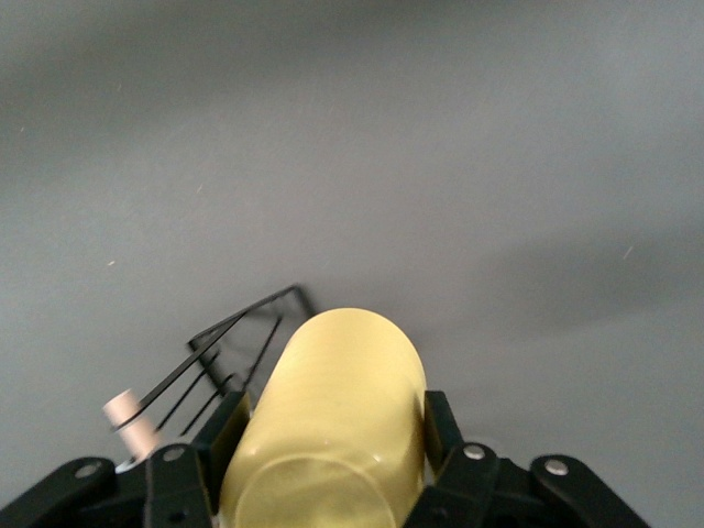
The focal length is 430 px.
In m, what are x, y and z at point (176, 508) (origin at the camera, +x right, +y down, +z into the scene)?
(-0.036, 0.049, 0.086)

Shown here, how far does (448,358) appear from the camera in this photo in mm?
400

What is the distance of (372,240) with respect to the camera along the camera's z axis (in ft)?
1.254

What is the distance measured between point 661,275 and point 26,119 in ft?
1.934

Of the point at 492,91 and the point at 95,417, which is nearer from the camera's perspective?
the point at 492,91

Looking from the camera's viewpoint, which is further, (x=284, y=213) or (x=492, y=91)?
(x=284, y=213)

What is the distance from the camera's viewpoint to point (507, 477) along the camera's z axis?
0.352 feet

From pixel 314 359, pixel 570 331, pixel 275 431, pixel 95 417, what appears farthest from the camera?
pixel 95 417

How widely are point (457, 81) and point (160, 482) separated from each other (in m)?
0.336

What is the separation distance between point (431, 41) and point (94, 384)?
48.5cm

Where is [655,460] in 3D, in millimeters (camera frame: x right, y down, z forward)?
(281, 183, 395)

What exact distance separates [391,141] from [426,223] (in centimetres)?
7.6

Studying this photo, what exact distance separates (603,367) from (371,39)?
348mm

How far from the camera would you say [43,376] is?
0.474 m

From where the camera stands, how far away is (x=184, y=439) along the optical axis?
46.3 cm

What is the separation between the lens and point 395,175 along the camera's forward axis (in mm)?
365

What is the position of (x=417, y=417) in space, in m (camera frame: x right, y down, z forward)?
(0.021, 0.051, 0.143)

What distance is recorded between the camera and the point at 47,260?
436mm

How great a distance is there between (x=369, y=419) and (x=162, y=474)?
2.16 inches

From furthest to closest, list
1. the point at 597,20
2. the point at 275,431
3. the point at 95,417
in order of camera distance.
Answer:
the point at 95,417 > the point at 597,20 > the point at 275,431

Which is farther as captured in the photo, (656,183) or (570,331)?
(570,331)

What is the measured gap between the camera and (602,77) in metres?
0.324

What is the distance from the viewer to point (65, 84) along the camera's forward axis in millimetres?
387
